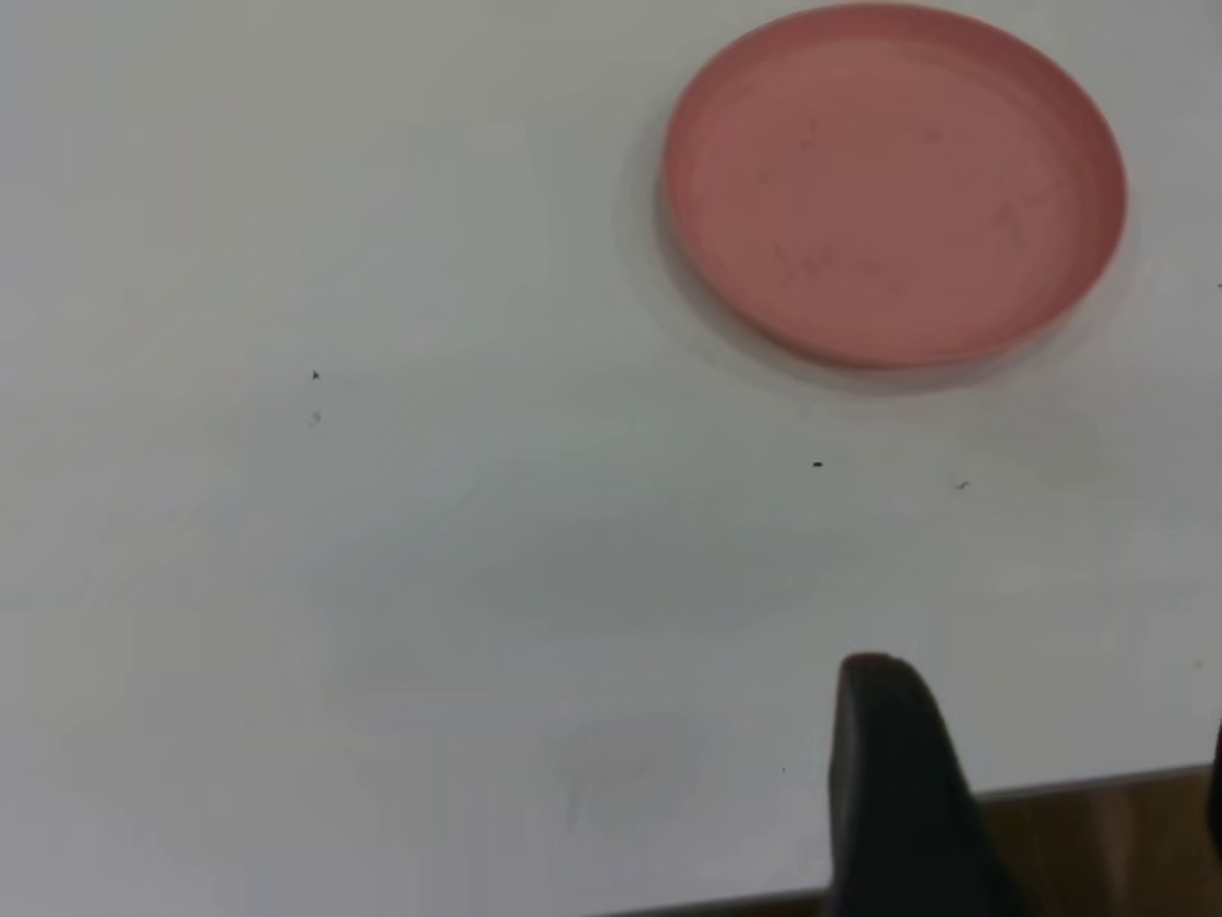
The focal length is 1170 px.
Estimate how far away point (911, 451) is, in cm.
47.6
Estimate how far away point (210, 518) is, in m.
0.466
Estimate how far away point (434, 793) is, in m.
0.417
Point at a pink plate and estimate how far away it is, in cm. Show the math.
Position in the image: (892, 182)
Endpoints: (665, 185), (1123, 185)
Span in the image = 1123 - 665 = 458 px
True span: about 20.0 cm
Depth = focal length * true span / span in the image = 1170 * 20.0 / 458 = 51.1 cm
